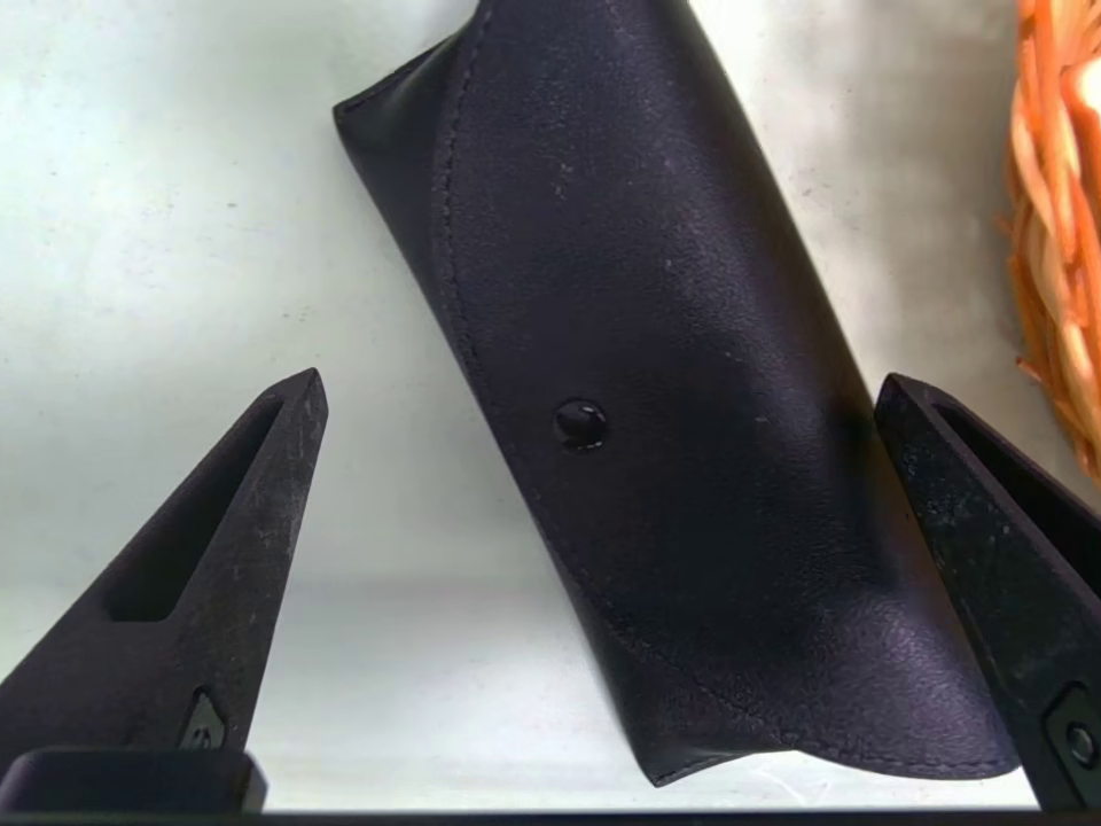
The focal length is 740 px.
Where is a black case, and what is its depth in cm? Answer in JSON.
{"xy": [554, 150], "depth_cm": 12.6}
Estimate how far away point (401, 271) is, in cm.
16.6
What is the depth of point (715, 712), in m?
0.14
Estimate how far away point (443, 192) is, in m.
0.13
